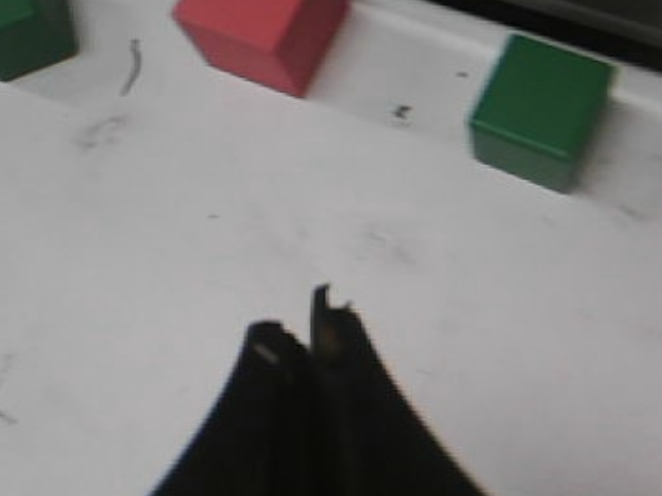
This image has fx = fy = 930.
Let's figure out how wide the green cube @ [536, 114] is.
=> ~4.8 cm
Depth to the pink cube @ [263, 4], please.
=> ~43.9 cm
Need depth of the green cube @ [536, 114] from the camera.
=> ~40.1 cm
